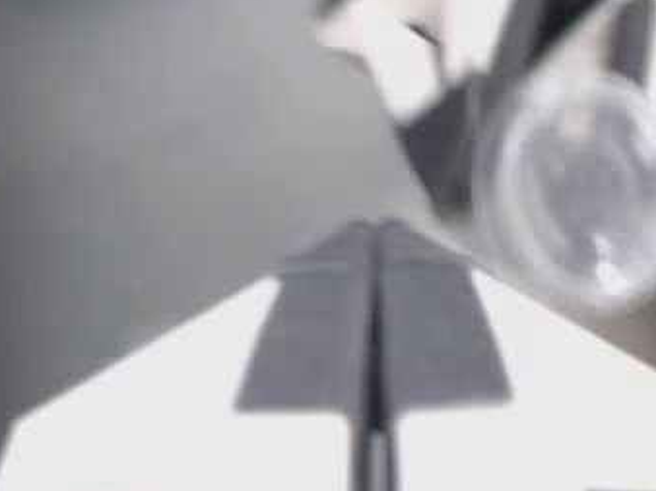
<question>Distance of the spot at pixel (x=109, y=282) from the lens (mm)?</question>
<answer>370 mm</answer>
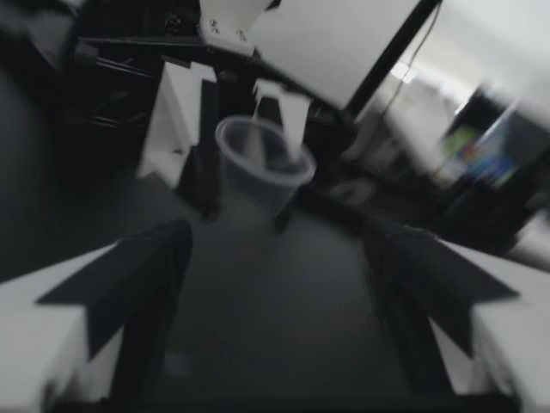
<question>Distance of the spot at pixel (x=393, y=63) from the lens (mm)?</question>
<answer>767 mm</answer>
